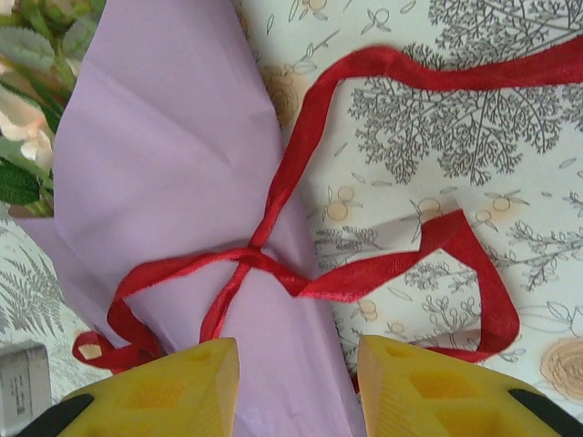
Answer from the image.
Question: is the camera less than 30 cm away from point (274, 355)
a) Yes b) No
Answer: a)

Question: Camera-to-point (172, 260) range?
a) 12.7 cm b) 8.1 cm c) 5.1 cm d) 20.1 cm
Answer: d)

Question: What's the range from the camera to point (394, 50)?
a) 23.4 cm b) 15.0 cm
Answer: b)

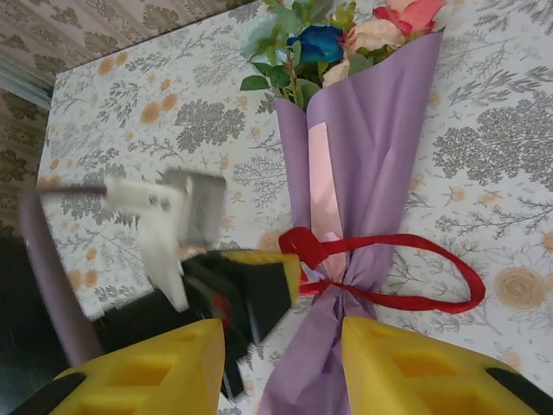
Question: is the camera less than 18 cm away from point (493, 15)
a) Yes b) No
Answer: b)

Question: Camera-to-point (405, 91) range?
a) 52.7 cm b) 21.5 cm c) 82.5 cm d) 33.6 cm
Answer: d)

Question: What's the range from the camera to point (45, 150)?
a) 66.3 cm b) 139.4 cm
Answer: a)

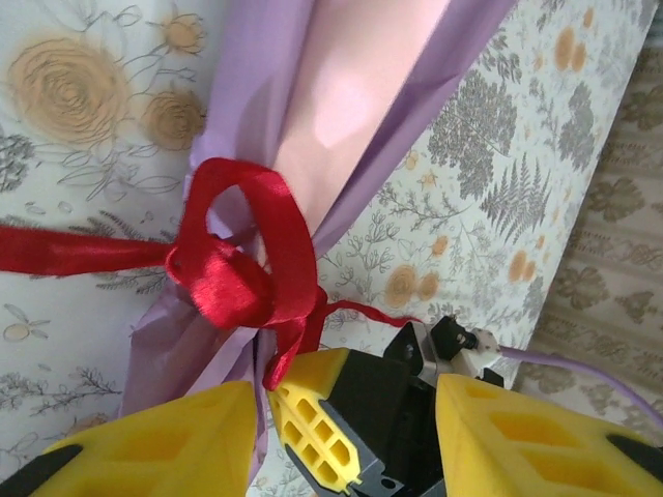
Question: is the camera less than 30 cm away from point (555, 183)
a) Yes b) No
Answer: b)

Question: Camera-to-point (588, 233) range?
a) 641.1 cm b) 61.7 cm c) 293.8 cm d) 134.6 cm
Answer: b)

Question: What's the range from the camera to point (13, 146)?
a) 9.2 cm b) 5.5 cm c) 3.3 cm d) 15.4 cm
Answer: d)

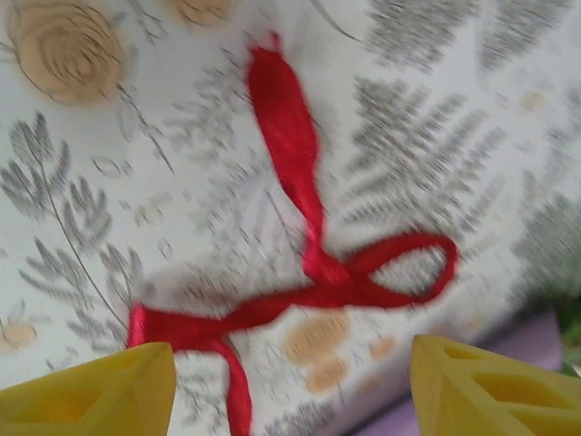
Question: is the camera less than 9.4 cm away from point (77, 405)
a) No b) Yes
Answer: b)

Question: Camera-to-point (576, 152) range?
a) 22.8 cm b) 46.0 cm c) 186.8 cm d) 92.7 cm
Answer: a)

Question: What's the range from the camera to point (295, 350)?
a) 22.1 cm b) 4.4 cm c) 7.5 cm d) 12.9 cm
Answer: a)

